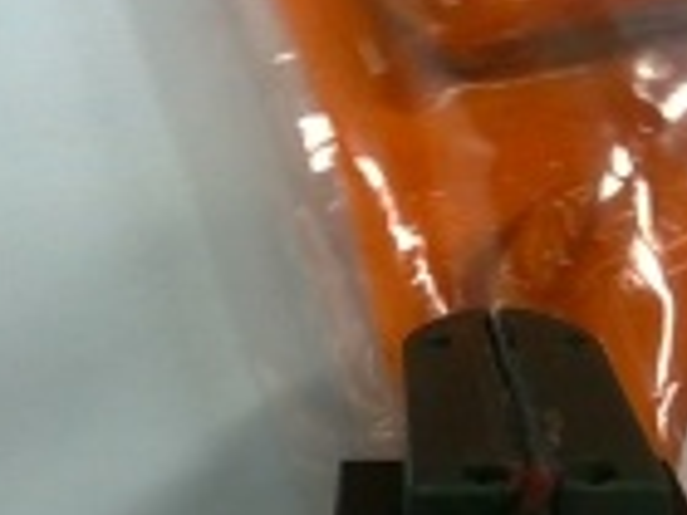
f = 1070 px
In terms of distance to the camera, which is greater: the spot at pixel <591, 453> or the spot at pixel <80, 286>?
spot at pixel <80, 286>
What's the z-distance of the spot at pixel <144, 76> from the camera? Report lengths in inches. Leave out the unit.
4.9
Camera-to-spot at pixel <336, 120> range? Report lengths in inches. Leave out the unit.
4.4
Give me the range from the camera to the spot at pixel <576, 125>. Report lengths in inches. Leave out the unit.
4.4
